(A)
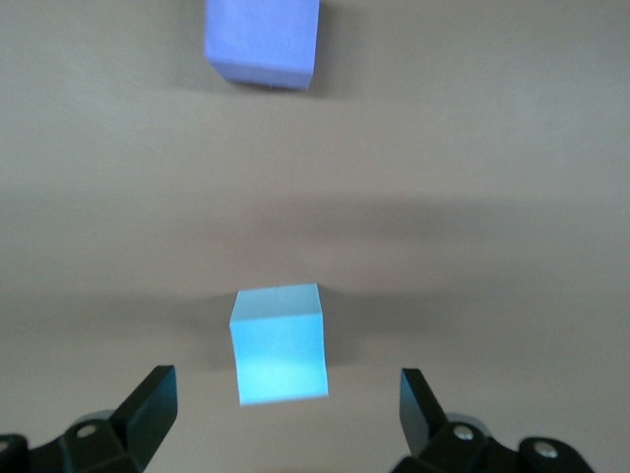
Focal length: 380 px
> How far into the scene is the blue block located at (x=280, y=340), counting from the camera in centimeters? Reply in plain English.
I'd say 24.6 cm.
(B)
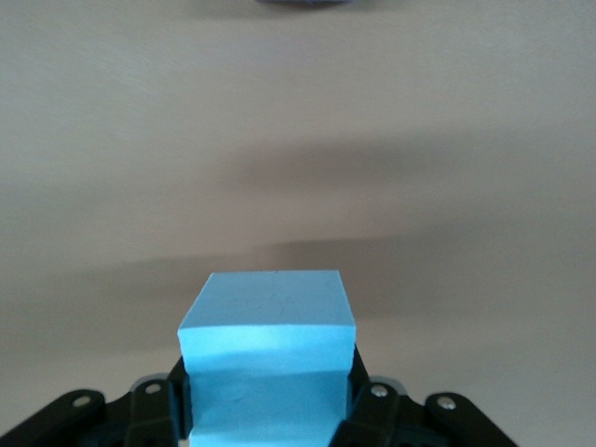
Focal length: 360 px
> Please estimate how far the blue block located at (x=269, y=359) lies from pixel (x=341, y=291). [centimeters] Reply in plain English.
roughly 4.1 cm
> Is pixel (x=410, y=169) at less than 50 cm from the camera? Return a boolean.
true
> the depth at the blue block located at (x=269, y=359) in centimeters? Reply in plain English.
I'd say 12.4 cm.
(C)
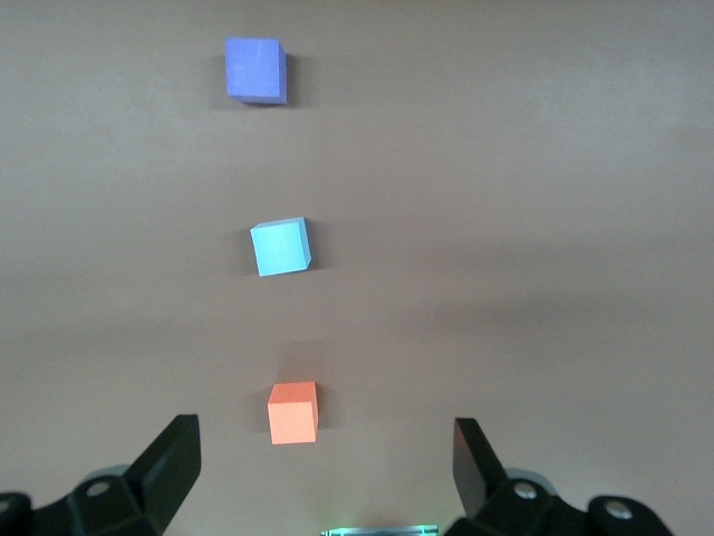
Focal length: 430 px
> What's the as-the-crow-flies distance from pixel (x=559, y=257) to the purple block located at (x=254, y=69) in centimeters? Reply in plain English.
approx 46.9 cm
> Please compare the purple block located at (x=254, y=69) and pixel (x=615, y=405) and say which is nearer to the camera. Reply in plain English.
The purple block located at (x=254, y=69), I think.
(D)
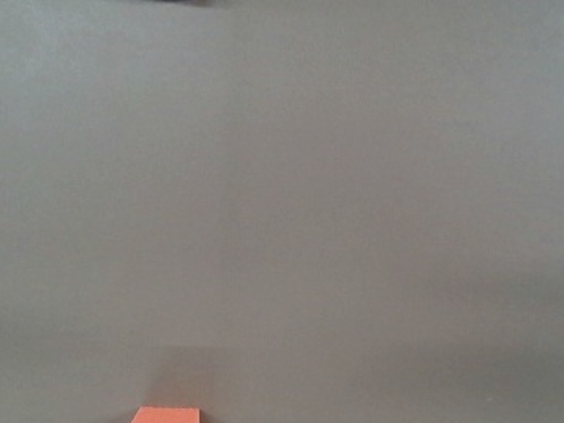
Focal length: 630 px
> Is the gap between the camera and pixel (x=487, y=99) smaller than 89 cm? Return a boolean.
true
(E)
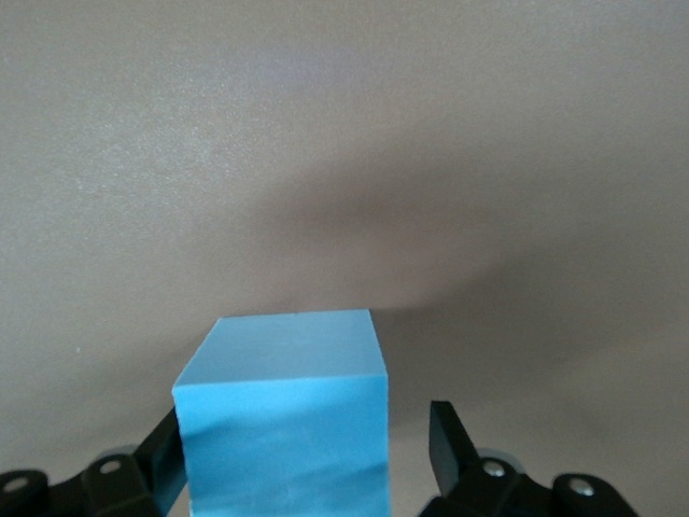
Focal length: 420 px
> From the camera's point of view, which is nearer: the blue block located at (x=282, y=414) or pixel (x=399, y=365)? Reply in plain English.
The blue block located at (x=282, y=414) sits closer.
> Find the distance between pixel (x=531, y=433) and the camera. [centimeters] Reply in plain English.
I'd estimate 19.0 cm.
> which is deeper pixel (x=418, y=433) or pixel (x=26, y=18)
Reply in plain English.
The farther one is pixel (x=418, y=433).
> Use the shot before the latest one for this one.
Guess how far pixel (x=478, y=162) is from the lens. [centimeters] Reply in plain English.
Pixel (x=478, y=162) sits about 58.2 cm away.
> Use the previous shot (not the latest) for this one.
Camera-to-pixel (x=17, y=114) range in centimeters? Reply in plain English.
About 59.1 cm.
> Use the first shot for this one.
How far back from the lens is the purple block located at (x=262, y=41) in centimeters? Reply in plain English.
It's roughly 20.7 cm from the lens.
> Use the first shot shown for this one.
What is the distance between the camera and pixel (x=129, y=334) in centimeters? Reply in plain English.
It's roughly 29.8 cm from the lens.
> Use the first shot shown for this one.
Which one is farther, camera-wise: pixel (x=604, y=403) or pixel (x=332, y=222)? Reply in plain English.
Pixel (x=604, y=403) is further.
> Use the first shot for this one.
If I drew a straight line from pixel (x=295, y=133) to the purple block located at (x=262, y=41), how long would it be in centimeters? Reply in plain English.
7.7 cm or so.
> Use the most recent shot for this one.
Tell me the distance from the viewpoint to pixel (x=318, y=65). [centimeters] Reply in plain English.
It's roughly 15.5 cm from the lens.
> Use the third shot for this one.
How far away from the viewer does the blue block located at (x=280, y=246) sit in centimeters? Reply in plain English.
Looks like 53.1 cm.
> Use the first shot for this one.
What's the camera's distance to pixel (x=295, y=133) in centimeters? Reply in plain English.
27.6 cm.
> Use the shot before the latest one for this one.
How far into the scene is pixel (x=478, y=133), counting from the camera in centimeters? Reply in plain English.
Around 57.8 cm.
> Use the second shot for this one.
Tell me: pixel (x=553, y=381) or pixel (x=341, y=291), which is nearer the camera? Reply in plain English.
Pixel (x=341, y=291), it seems.
